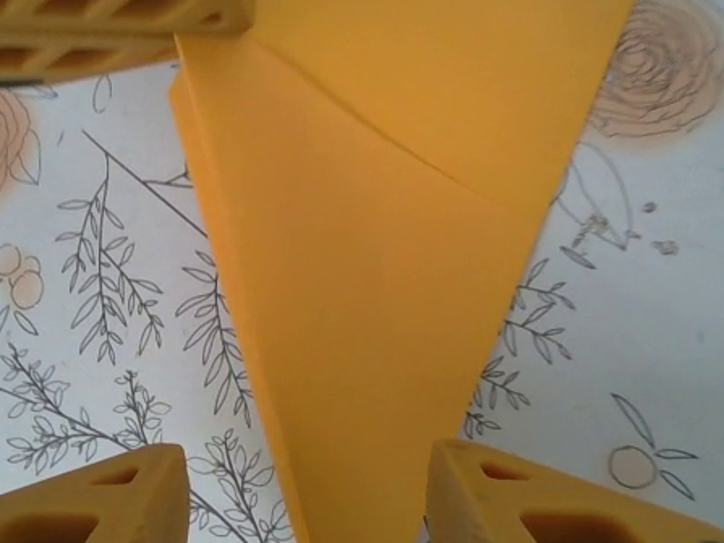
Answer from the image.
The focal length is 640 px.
lens-to-spot at pixel (293,318) distance (cm): 13
sensor-to-spot at pixel (373,109) distance (cm): 13
the spot at pixel (572,368) depth estimate (cm): 14
depth of the spot at pixel (117,268) (cm): 15
camera range to the spot at pixel (201,383) (cm): 14
